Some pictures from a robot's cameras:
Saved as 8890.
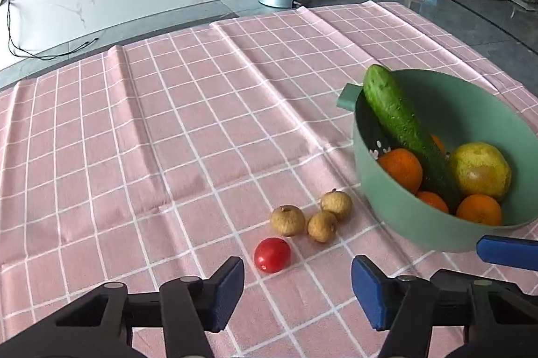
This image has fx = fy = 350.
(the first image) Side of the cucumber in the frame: right.
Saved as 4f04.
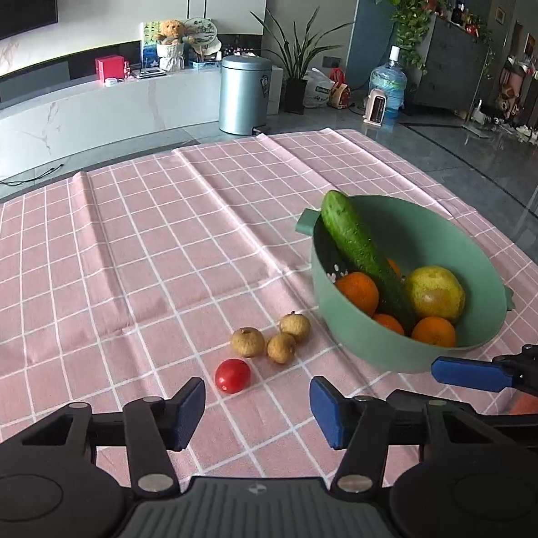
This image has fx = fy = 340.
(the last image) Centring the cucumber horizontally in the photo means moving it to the left.
